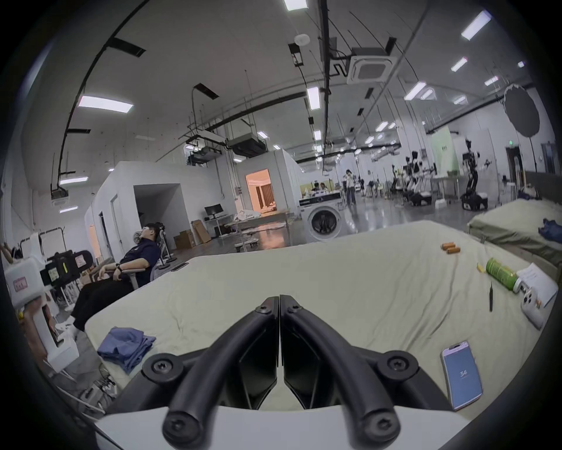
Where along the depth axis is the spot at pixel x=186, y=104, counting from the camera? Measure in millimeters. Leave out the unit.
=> 4528
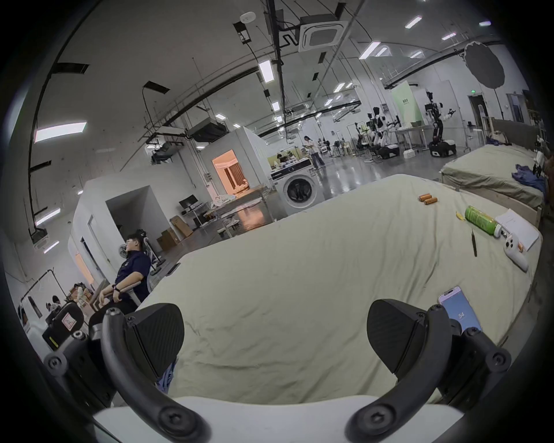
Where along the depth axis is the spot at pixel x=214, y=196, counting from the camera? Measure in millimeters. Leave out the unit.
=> 6900
